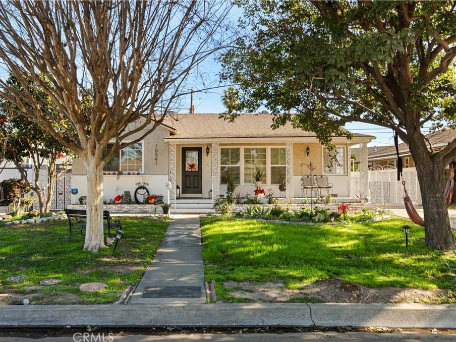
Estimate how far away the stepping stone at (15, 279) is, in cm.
553.9
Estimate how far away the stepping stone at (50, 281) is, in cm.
537.1
